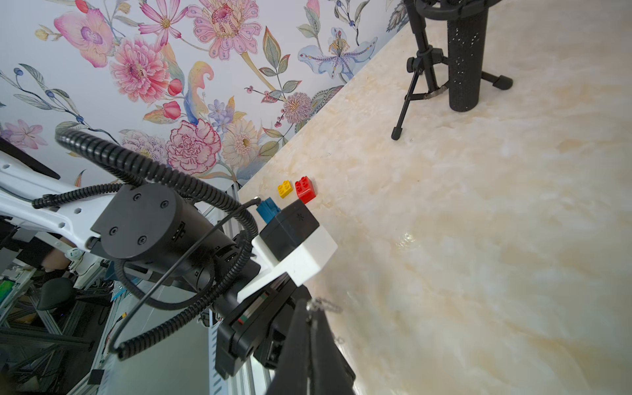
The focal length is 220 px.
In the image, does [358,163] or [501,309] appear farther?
[358,163]

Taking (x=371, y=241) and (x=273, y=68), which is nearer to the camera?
(x=371, y=241)

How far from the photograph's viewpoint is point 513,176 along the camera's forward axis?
268 millimetres

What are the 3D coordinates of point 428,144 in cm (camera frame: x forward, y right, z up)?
(36.1, 19.7, 6.9)

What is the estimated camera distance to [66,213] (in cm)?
20.9

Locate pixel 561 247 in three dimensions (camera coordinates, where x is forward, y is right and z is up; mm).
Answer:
(214, 246, -53)

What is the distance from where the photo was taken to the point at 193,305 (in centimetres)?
17.7

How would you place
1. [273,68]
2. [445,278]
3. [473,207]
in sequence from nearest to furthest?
[445,278] < [473,207] < [273,68]

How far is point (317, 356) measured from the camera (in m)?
0.065

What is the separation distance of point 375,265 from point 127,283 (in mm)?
271

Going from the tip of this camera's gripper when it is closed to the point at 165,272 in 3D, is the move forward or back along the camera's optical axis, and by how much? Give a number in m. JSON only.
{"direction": "forward", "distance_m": 0.067}

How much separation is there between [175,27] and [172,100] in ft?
0.477

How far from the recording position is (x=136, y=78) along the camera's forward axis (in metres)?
0.489

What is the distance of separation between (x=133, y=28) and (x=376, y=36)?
0.594m

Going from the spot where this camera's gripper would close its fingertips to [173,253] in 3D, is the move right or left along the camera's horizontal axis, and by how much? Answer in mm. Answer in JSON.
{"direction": "left", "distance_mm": 100}

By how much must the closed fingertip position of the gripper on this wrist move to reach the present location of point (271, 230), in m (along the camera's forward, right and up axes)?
(0.048, -0.025, 0.026)

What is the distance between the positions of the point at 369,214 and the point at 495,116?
22.3 centimetres

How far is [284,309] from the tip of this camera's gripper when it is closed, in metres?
0.097

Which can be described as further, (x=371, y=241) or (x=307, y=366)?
(x=371, y=241)

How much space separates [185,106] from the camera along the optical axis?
54.9 cm

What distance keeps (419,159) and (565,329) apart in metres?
0.233

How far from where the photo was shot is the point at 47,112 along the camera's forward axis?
0.466 metres

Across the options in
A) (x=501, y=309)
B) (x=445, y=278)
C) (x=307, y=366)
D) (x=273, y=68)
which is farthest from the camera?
(x=273, y=68)

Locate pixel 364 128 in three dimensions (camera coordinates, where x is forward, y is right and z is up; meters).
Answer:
(0.475, 0.119, 0.122)

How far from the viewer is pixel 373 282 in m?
0.298

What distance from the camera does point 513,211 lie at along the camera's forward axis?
0.250 meters

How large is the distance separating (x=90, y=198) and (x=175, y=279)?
0.129 meters
